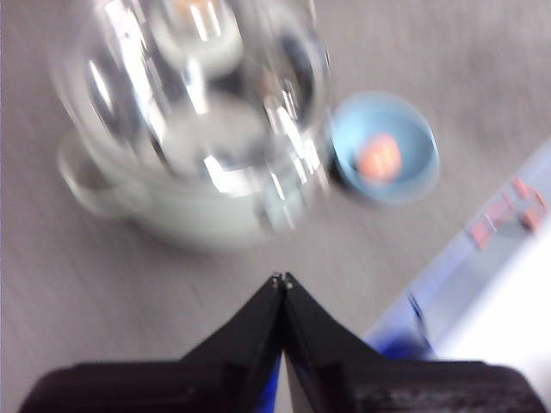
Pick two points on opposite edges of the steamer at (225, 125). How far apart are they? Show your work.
Physical size ≈ 21.6 cm
Edges: (74, 125), (328, 125)
Size in pixels = 328 - 74 = 254 px
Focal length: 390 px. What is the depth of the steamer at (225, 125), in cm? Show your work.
Distance = focal length * physical size / size in pixels = 390 * 21.6 / 254 = 33.2 cm
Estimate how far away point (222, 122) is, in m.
0.47
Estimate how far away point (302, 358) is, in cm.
8.6
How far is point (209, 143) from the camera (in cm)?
45.8
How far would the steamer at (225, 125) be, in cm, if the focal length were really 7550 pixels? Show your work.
Distance = focal length * physical size / size in pixels = 7550 * 21.6 / 254 = 642.0 cm
